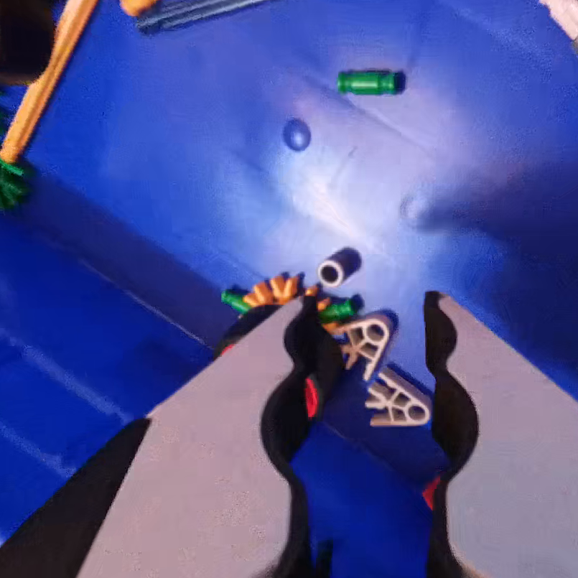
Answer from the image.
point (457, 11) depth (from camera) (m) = 0.160
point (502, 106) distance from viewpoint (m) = 0.161
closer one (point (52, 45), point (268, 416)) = point (268, 416)
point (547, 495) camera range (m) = 0.072
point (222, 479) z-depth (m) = 0.082
